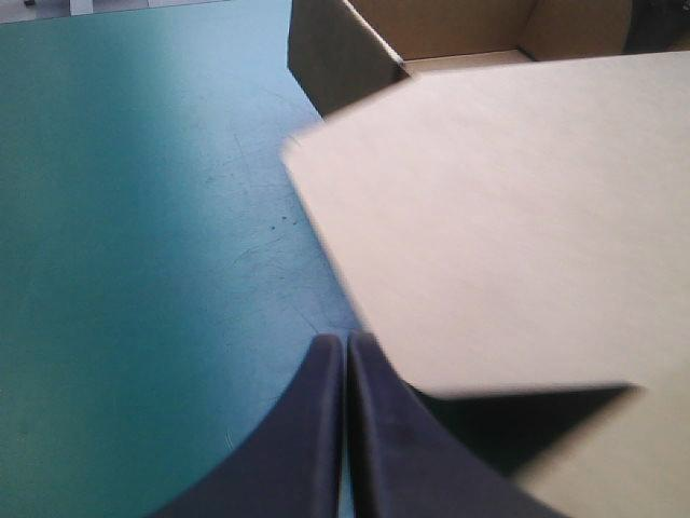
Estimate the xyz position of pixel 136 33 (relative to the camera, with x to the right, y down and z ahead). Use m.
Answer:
(-0.236, -0.229, 0.621)

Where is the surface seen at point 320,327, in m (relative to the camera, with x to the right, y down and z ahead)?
(-0.013, 0.060, 0.337)

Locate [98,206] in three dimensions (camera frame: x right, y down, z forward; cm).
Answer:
(-18.7, -2.0, 41.4)

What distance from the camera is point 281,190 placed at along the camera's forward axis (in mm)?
432

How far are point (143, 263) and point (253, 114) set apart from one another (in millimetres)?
198

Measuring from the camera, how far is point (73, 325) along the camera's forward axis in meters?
0.34

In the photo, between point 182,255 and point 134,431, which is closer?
point 134,431

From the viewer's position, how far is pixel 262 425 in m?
0.08

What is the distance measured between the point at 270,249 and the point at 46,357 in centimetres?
15.2

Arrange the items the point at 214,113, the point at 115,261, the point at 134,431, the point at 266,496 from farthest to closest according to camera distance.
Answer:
the point at 214,113, the point at 115,261, the point at 134,431, the point at 266,496

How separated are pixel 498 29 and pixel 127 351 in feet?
1.39

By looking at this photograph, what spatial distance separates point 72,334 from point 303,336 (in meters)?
0.14

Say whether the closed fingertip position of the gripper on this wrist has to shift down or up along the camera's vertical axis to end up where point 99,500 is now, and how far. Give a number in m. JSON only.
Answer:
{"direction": "down", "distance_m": 0.099}

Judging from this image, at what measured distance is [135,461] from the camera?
0.28 meters

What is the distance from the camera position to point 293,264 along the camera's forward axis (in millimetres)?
374

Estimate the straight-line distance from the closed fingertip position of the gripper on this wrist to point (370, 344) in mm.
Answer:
15

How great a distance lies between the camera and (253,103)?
0.52 metres

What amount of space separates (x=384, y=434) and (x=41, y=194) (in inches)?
16.75

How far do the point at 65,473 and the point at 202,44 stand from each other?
47.3cm

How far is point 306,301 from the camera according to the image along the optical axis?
0.35 metres

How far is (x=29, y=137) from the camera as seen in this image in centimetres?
47.6

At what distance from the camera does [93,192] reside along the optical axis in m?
0.43

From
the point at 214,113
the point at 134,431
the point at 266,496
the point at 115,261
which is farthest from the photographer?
the point at 214,113

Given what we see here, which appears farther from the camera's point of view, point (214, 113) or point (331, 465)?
point (214, 113)

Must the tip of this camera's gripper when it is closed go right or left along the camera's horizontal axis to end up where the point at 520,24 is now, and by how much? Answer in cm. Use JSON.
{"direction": "right", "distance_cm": 16.8}

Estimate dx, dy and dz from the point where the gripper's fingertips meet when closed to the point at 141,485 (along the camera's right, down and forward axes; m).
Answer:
(-0.101, 0.094, 0.148)

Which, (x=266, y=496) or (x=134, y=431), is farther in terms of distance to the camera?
(x=134, y=431)
